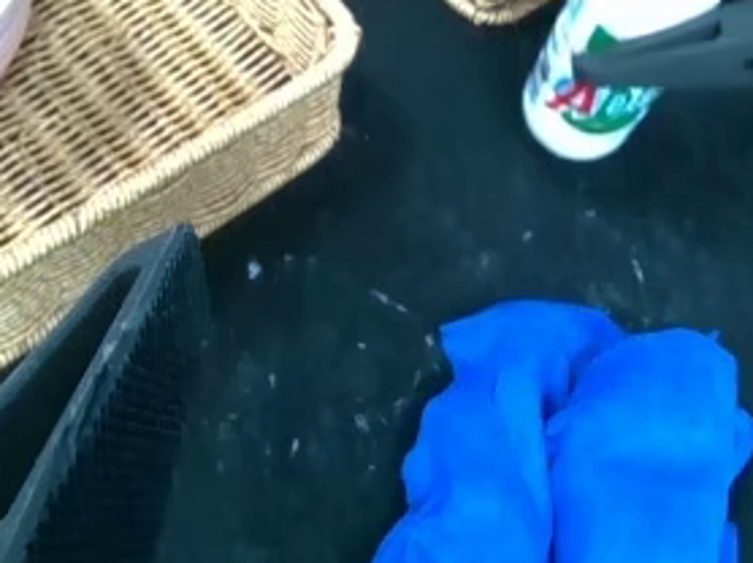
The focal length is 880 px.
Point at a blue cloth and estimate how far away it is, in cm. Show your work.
Position in the image: (572, 504)
Opposite edges: (405, 475), (739, 548)
Size in the image = √((739 - 405)² + (548 - 475)²) = 342 px
True size ≈ 12.9 cm
Depth = focal length · true size / size in the image = 880 · 12.9 / 342 = 33.2 cm
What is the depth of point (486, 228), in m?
0.410
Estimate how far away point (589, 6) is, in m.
0.336
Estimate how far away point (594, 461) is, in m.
0.318
